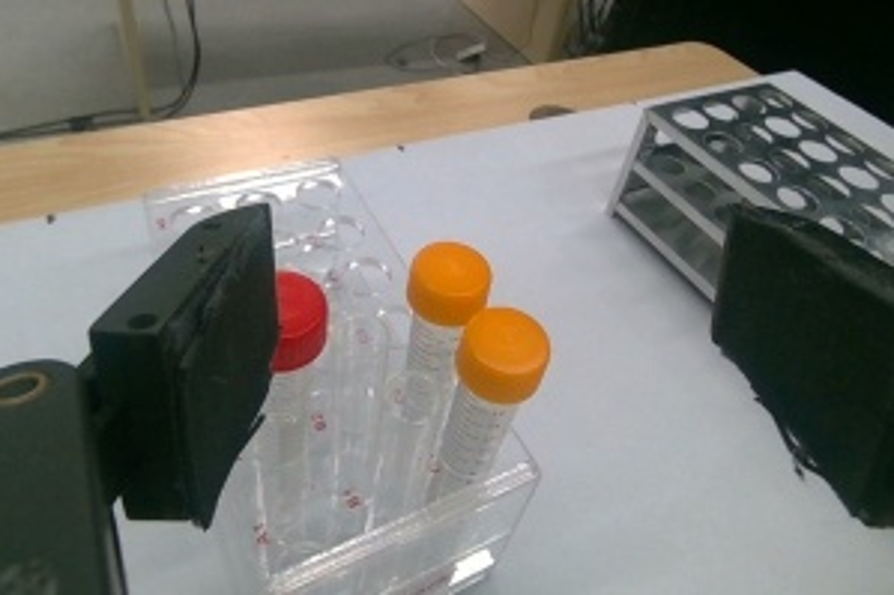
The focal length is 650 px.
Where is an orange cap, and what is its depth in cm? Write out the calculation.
Pixel: (503, 351)
Endpoints: (503, 309), (503, 402)
Size in the image = 402 - 309 = 93 px
Actual size: about 2.1 cm
Depth = focal length * actual size / size in the image = 650 * 2.1 / 93 = 14.7 cm
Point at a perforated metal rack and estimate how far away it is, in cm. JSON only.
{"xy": [737, 145], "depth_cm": 32.6}
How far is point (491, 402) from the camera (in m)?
0.150
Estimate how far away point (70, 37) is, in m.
1.834
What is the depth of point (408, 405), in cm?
19.2
